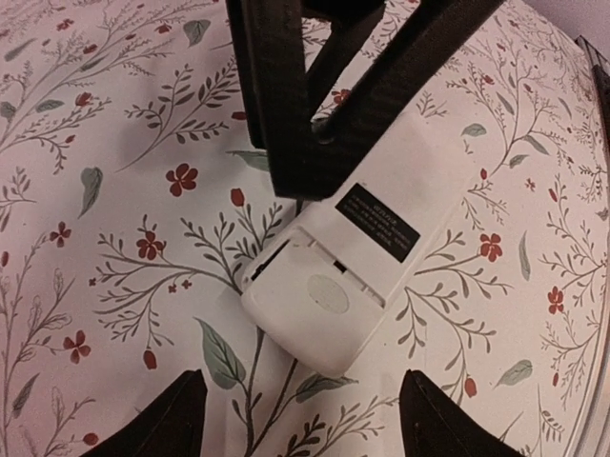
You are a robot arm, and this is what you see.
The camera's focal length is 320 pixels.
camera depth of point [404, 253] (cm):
13.2
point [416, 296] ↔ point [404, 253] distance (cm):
2.8
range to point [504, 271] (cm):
15.8
